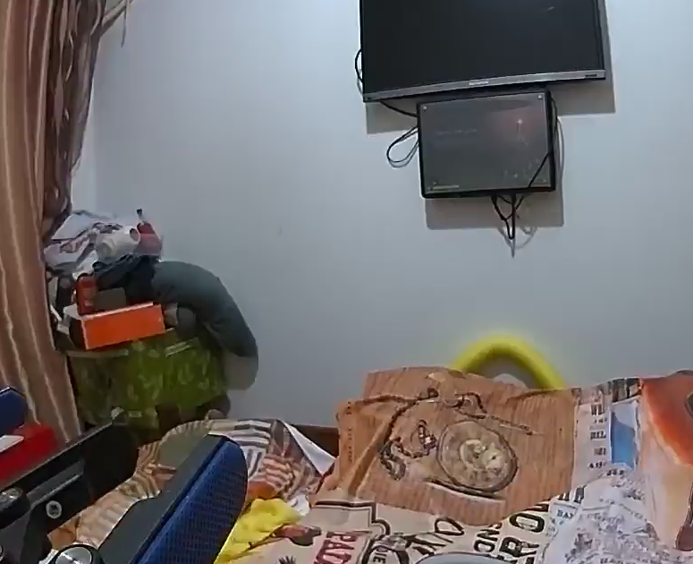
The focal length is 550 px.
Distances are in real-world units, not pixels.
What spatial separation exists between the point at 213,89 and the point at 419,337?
1.197 m

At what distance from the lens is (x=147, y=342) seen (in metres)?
1.739

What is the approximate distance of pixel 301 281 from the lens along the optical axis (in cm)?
190.6

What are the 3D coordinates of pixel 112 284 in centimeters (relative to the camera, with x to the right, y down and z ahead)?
(-79.4, 0.5, 174.0)

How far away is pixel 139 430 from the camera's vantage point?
5.615 ft

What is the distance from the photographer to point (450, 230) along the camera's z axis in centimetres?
166.2

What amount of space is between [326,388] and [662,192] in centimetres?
128.0

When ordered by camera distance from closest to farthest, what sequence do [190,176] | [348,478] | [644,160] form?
[348,478], [644,160], [190,176]

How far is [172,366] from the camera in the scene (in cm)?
181.5

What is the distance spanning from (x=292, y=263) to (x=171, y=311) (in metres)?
0.452

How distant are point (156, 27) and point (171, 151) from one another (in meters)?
0.561

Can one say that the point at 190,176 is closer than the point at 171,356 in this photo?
No

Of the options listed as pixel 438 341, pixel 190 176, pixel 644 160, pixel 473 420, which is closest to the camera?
pixel 473 420

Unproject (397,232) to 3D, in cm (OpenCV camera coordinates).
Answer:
(15.9, -15.6, 173.7)

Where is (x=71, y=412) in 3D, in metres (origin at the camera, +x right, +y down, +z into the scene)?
(-1.045, 0.461, 1.833)

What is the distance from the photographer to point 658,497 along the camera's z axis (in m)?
0.567

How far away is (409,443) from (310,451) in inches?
18.07

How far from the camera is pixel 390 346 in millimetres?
1801

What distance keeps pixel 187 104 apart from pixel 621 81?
1564mm

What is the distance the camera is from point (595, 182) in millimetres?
1452

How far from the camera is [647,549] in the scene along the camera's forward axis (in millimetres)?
463

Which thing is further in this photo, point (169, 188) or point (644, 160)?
point (169, 188)

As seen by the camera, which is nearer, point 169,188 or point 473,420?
point 473,420
